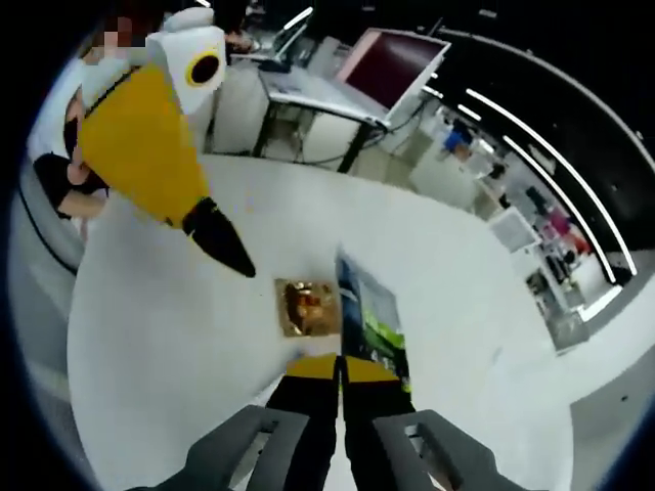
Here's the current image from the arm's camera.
Range to point (300, 75), in centimeters?
46.1 centimetres
What's the depth of point (398, 281) in this frame, in centimeters?
29.8 centimetres
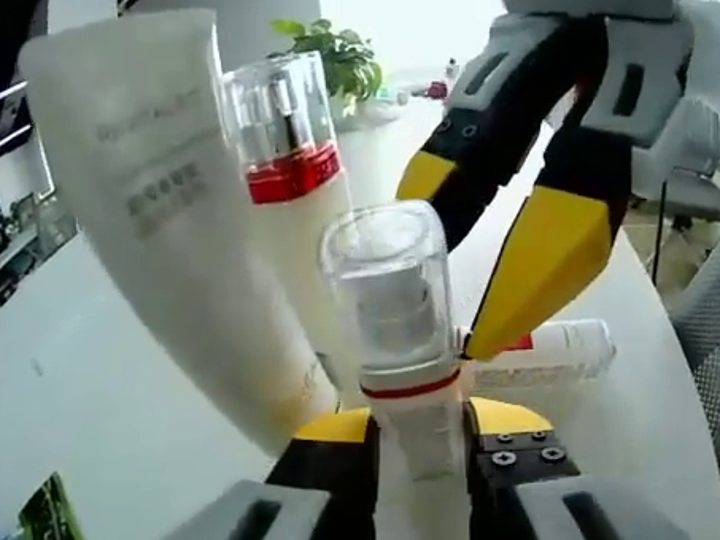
Range to the red-collared bottle near (288, 170), in centimeters?
11.1 centimetres
What's the depth of the white tube near (167, 186) in this frame, in centimeters?
6.6 centimetres
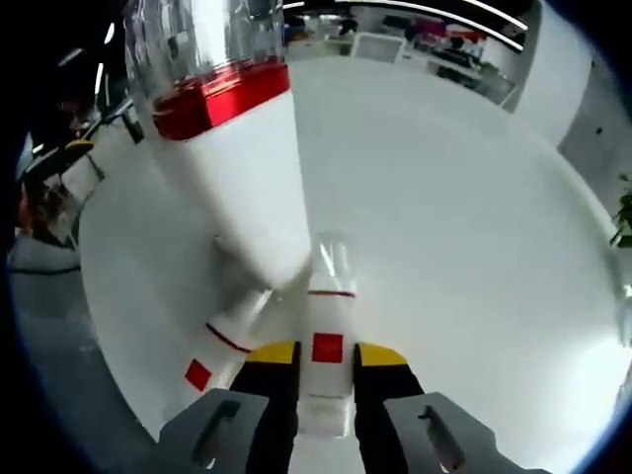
Range to the red-banded bottle near (242, 168), in centimeters?
5.2 centimetres
What's the depth of the worktop near (474, 247) in this frame, in centimeters?
15.8 centimetres
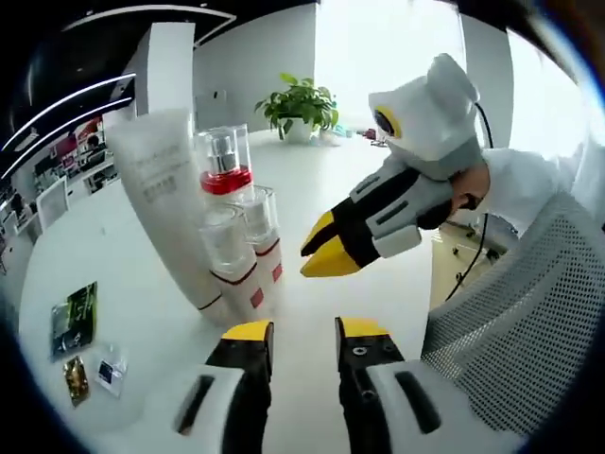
Range to the tall white tube near (156, 188), in centimeters?
9.2 centimetres
What's the depth of the potted plant near (301, 104) in this frame, in centimeters?
77.1 centimetres
